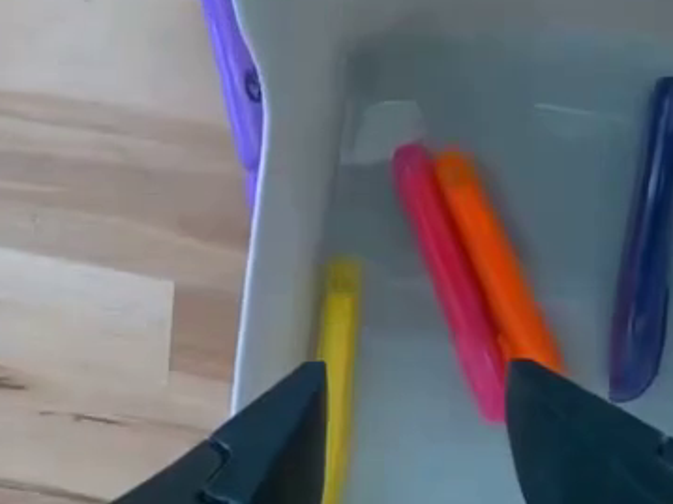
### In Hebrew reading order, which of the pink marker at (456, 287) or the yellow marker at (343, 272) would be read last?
the yellow marker

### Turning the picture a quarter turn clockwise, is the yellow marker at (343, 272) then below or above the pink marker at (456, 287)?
above

